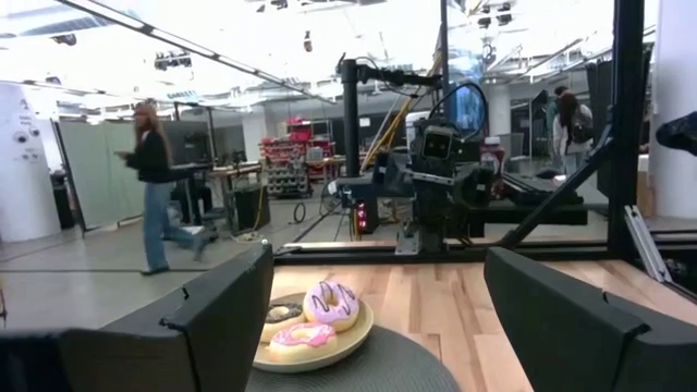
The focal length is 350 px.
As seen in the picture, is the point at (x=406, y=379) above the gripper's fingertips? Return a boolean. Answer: false
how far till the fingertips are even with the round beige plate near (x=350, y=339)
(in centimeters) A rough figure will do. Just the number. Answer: 23
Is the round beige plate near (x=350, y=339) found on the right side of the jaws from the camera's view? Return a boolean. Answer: false
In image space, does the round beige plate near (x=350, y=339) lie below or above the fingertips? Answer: below
